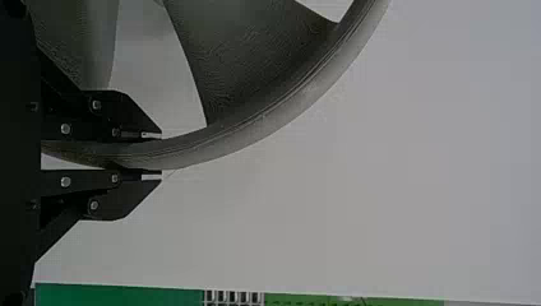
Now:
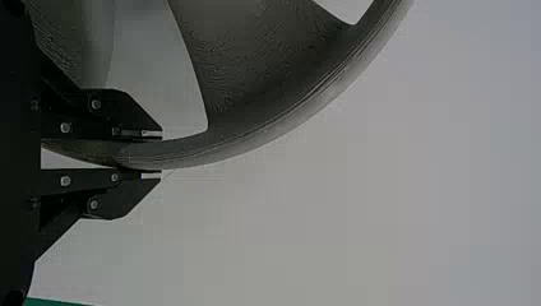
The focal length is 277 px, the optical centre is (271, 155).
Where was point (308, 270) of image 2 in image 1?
[294, 265]
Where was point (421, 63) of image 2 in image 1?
[366, 96]
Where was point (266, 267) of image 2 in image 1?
[260, 265]
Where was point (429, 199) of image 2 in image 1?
[383, 199]
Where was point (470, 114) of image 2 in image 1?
[405, 132]
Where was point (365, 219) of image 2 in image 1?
[336, 219]
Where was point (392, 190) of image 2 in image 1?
[354, 194]
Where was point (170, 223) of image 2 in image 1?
[178, 235]
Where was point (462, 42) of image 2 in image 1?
[393, 80]
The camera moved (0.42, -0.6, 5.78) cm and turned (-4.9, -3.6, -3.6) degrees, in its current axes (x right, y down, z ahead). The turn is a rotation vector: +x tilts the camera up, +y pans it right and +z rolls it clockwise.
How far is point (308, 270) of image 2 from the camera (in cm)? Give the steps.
In image 1: (294, 265)
Lens distortion: small
Without the rotation = (294, 265) rotated by (4.9, 3.6, 3.6) degrees = (305, 241)
Shift in y = 241 - 270 = -29 px
Pixels from centre = 241 - 155 = 86 px
Depth = (focal length * move down - pixels from centre * move ahead) / shift = (277 * (-0.6) - 86 * 5.78) / (-29) = (-166.2 - 497.08) / (-29) = -663.28 / (-29) = 22.9 cm
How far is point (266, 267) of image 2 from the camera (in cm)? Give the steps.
In image 1: (260, 265)
Lens distortion: small
Without the rotation = (260, 265) rotated by (4.9, 3.6, 3.6) degrees = (272, 238)
Shift in y = 238 - 267 = -29 px
Pixels from centre = 238 - 155 = 83 px
Depth = (focal length * move down - pixels from centre * move ahead) / shift = (277 * (-0.6) - 83 * 5.78) / (-29) = (-166.2 - 479.74) / (-29) = -645.94 / (-29) = 22.3 cm
